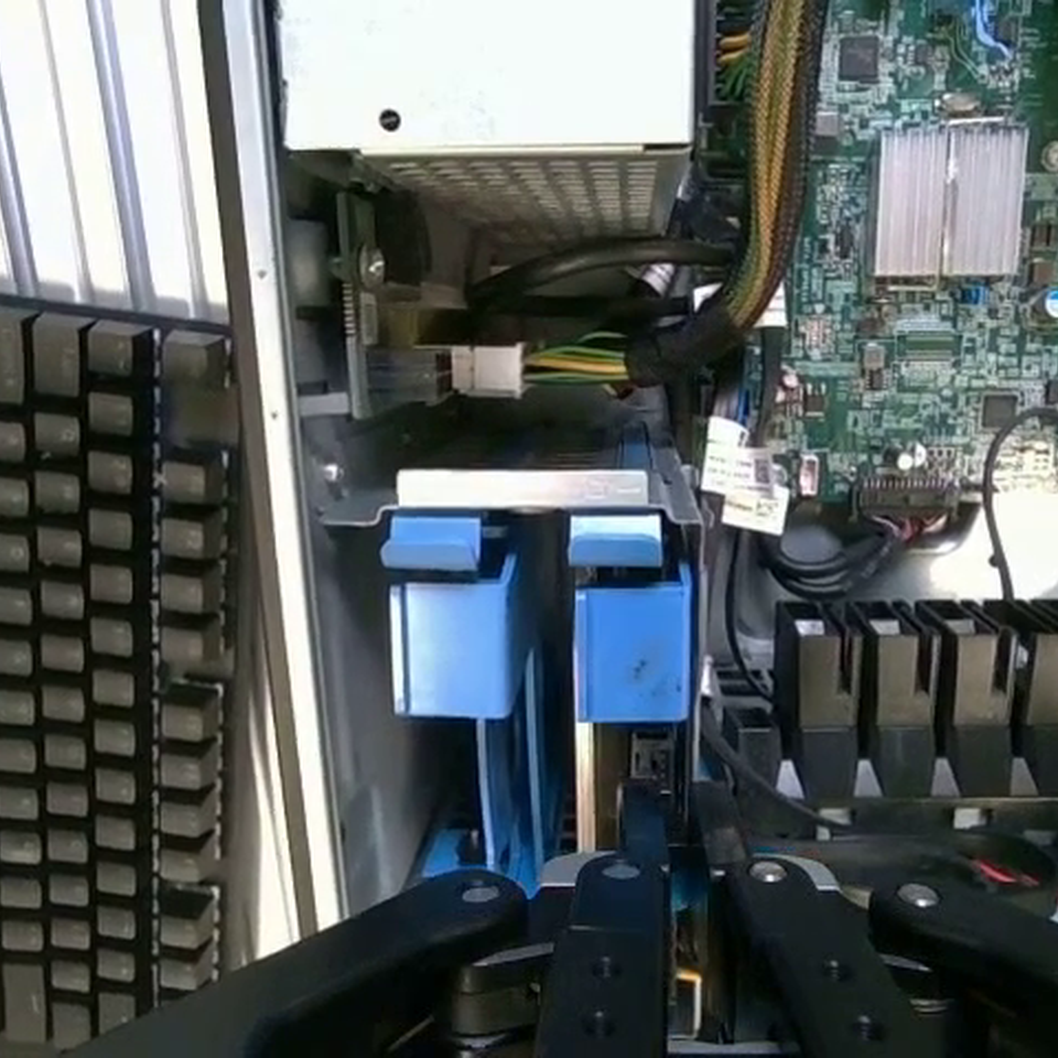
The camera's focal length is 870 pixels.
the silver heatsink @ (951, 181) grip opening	4.4 cm
